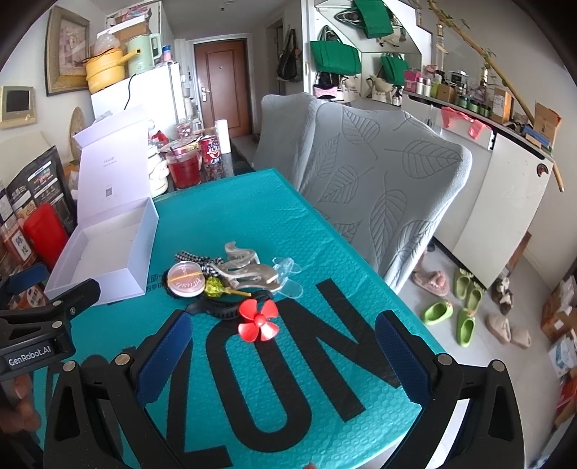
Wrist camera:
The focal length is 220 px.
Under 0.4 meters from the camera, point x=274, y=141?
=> no
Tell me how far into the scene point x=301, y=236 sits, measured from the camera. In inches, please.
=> 14.5 inches
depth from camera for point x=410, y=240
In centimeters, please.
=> 38.8 centimeters
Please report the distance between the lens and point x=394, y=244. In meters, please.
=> 0.417 meters
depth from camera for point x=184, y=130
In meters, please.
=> 0.803 meters
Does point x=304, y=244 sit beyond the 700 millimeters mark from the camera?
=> no
